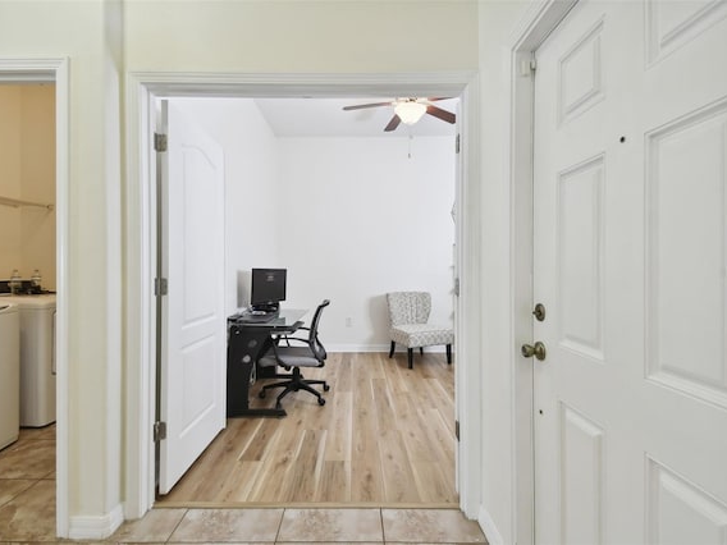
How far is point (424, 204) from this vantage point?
208 inches

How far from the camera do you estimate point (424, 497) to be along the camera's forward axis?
1936 millimetres

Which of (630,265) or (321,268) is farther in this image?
(321,268)

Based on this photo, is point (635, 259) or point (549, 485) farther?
point (549, 485)

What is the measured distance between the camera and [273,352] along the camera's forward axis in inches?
129

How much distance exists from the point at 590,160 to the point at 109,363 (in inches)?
78.1

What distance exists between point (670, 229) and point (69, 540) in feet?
7.92

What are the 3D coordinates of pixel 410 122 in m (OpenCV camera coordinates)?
(0.42, -1.38, 3.44)

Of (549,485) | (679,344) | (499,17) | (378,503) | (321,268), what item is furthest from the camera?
(321,268)

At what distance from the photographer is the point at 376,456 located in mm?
2384

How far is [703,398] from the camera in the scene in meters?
0.73

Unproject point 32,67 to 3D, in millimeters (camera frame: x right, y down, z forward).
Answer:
(-1465, -909, 1624)

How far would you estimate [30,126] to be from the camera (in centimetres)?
335

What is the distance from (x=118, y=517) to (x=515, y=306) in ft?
6.39

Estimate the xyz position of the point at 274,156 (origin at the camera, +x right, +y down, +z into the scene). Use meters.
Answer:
(-1.21, -1.57, 5.05)

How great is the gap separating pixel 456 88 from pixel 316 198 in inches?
144

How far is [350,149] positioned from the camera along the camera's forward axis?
526 centimetres

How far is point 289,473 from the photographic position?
215 centimetres

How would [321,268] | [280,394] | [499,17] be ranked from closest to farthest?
[499,17], [280,394], [321,268]

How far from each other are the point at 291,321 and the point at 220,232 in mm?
1092

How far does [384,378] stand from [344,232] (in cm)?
215

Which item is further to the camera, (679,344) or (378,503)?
(378,503)

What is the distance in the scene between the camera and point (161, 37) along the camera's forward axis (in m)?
1.75
